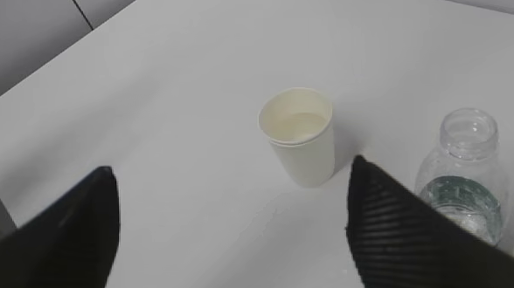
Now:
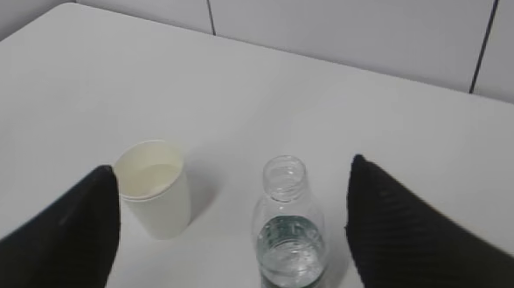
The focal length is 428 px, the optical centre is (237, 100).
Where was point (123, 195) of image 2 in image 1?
[271, 138]
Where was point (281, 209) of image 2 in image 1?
[457, 166]
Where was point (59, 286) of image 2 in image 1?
on the gripper
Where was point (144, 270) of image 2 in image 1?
[288, 213]
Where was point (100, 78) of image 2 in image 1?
[240, 27]
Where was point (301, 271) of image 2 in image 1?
hidden
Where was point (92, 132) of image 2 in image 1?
[234, 78]
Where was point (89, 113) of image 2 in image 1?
[231, 60]
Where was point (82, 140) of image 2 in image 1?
[225, 86]
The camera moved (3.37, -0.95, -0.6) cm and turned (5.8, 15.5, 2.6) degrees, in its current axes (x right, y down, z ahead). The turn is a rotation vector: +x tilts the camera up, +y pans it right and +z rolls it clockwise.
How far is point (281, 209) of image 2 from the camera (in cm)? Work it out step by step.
Match in image 1: (457, 166)
Lens distortion: small
Corrected for the turn = (457, 166) rotated by (-5.8, -15.5, -2.6) degrees = (332, 196)
Disparity in x = 332 - 281 = 51 px
Pixels from centre = 332 - 237 = 95 px
Depth = (focal length * move right - pixels from centre * move ahead) / disparity = (428 * 3.37 - 95 * (-0.6)) / 51 = (1442.36 - (-57)) / 51 = 1499.36 / 51 = 29.4 cm
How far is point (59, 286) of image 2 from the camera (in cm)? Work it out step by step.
Match in image 1: it moves with the camera, so can't triangulate
Depth ≈ 8.3 cm
